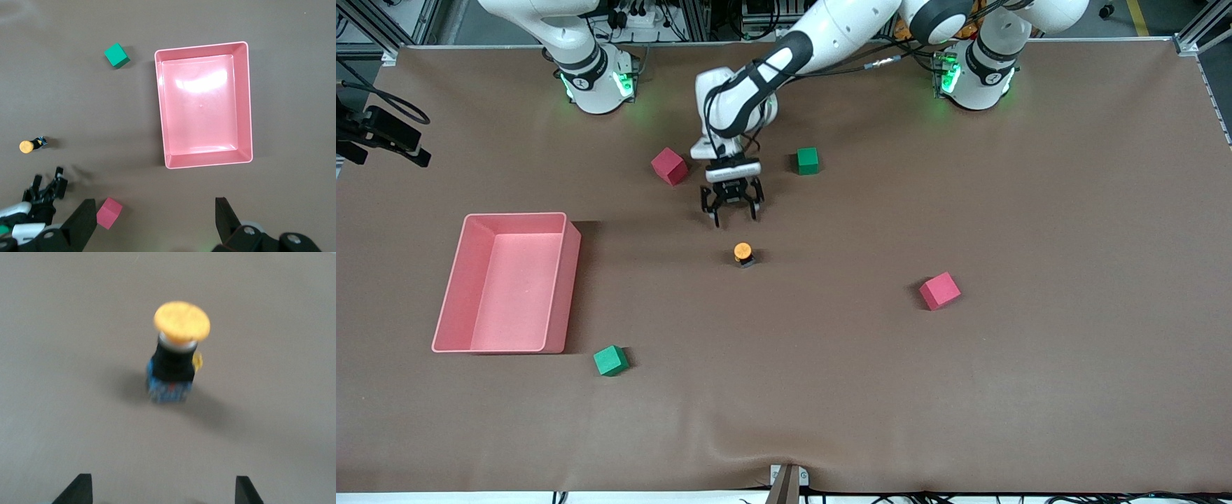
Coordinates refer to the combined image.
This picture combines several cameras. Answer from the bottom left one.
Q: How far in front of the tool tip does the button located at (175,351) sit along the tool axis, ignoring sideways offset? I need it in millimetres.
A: roughly 16 millimetres
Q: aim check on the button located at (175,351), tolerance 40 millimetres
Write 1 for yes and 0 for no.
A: 0
